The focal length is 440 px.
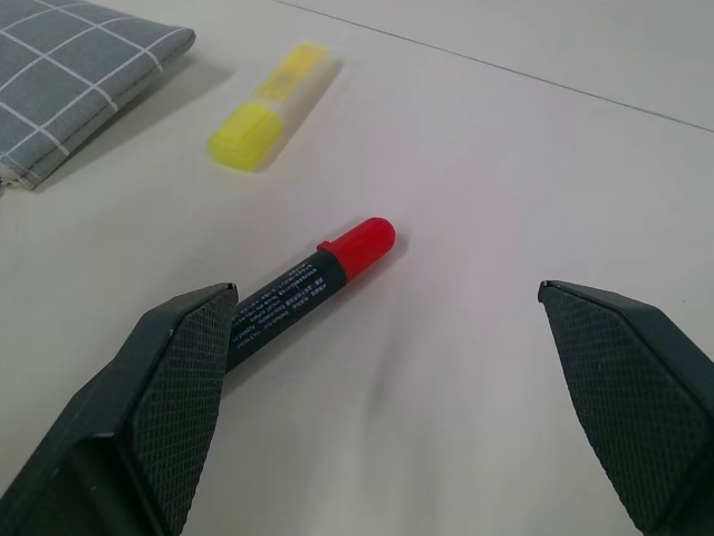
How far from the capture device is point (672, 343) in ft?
0.218

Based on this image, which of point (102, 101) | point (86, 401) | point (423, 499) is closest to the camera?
point (86, 401)

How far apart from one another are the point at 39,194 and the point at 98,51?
8.3cm

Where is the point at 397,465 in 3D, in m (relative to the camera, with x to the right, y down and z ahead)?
(0.016, 0.068, 0.150)

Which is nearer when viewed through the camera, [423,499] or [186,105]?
[423,499]

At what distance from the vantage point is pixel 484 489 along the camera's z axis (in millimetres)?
145

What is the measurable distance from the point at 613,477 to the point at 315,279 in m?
0.120

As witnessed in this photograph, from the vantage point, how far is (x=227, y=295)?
96 millimetres

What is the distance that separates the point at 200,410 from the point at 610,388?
71 mm

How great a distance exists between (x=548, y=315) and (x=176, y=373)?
77 millimetres

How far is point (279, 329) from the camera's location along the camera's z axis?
0.554ft

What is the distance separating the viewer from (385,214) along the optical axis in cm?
21.6

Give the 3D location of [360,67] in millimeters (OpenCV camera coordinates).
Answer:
(6, -131, 288)

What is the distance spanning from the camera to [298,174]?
229mm

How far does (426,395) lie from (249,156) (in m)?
0.145

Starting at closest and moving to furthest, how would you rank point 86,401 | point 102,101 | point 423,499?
point 86,401 < point 423,499 < point 102,101

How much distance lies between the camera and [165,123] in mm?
249

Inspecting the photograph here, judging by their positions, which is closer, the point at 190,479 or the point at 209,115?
the point at 190,479

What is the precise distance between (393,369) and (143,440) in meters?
0.124

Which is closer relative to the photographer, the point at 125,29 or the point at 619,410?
the point at 619,410

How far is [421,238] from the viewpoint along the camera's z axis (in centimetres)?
20.9

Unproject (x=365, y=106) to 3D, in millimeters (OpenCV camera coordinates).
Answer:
(9, -97, 264)

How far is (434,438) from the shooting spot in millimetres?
156
